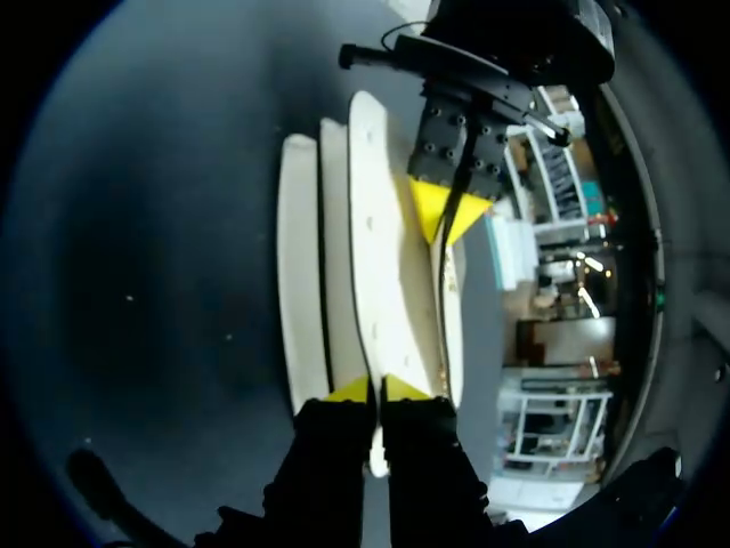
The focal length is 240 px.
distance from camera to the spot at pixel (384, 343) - 11 centimeters
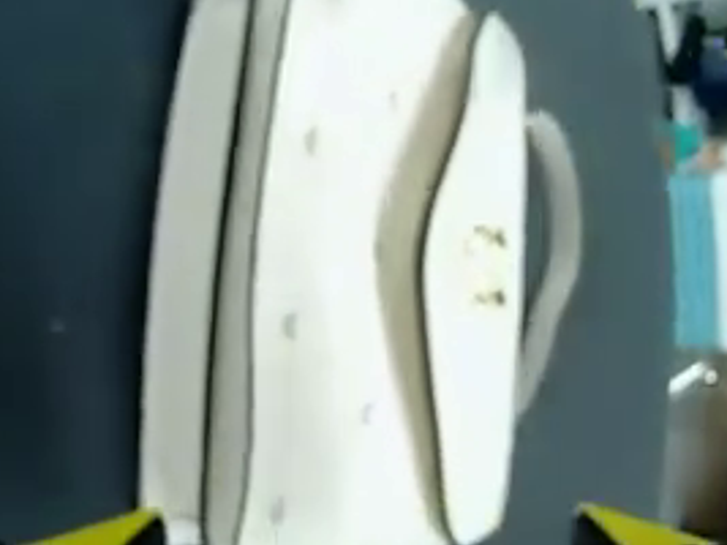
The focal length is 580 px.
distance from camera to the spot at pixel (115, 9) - 16 centimeters
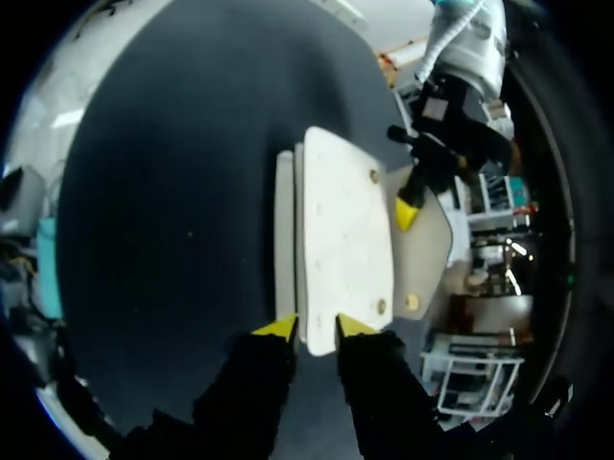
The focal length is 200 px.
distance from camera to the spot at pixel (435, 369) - 266 centimeters
